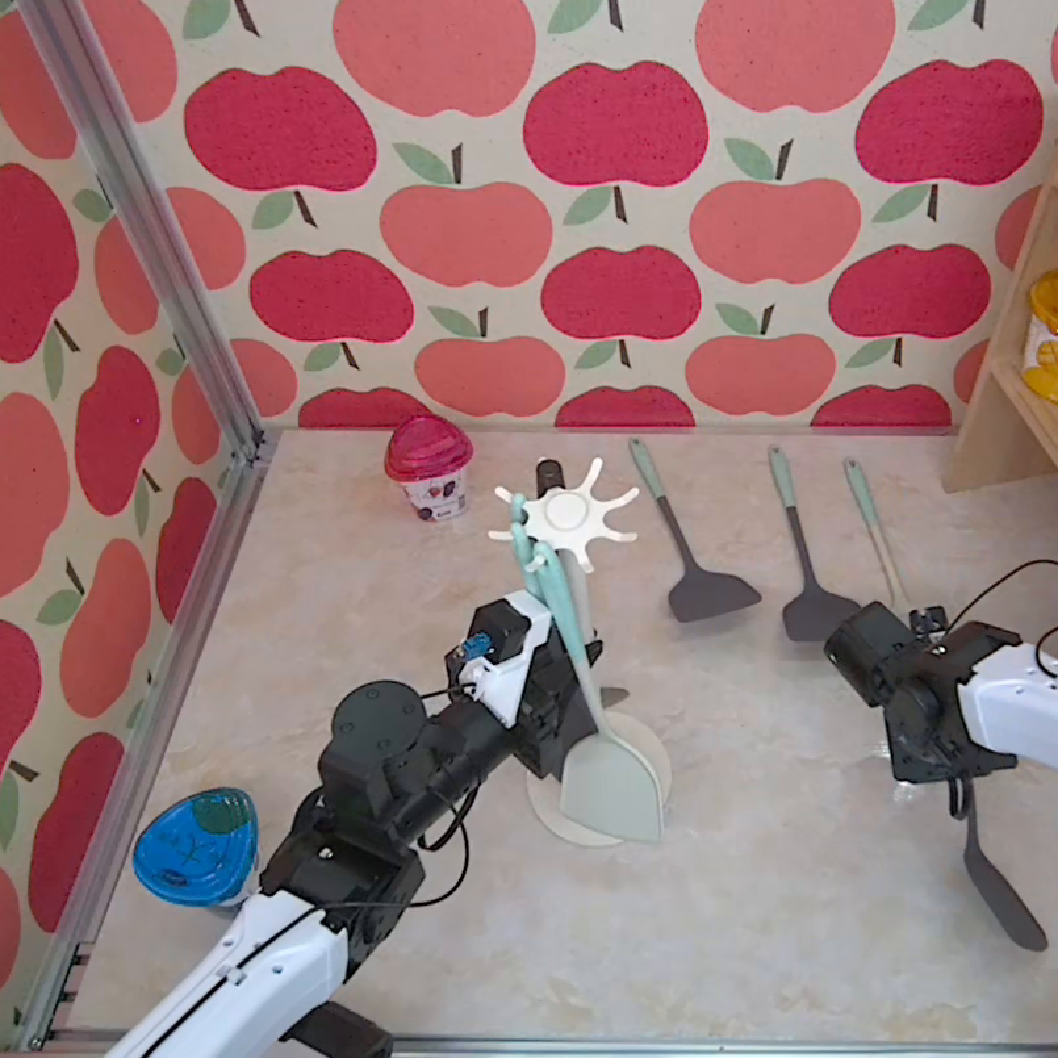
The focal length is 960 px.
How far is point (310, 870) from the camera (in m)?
0.596
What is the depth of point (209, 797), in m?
0.815
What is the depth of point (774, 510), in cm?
115.4
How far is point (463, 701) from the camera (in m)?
0.690
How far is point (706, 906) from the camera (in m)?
0.865
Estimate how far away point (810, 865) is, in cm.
89.0
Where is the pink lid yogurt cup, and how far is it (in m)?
(426, 456), 1.072 m
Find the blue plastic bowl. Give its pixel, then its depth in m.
(199, 848), 0.792 m
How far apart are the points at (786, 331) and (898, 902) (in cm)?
65.0
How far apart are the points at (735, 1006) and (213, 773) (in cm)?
54.3
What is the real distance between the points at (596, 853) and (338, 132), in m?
0.753
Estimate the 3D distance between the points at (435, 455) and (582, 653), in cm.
47.6
